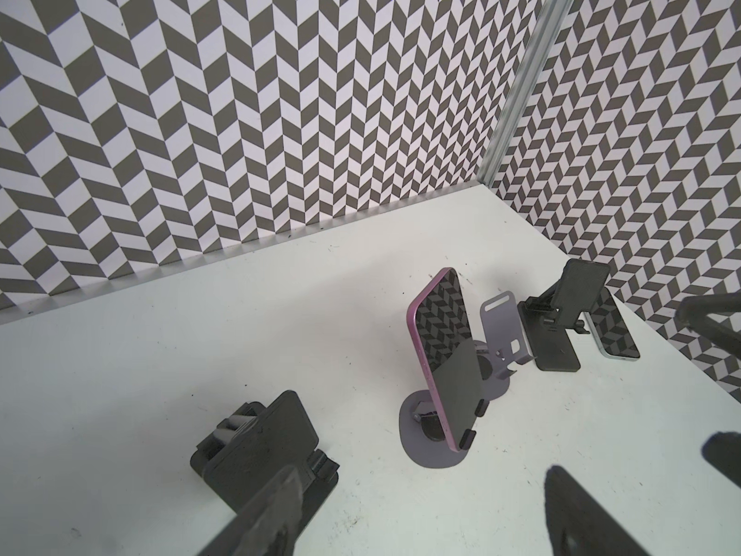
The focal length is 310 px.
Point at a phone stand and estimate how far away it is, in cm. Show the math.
Location: (545, 325)
Edge pixels: (538, 367), (572, 259)
Apparent size = √((572 - 538)² + (367 - 259)²) = 113 px
Physical size ≈ 14.6 cm
Depth = focal length · physical size / apparent size = 310 · 14.6 / 113 = 40.1 cm
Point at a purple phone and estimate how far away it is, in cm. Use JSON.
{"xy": [437, 311], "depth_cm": 24.2}
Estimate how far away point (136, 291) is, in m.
0.357
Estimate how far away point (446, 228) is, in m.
0.586
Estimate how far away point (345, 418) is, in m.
0.334
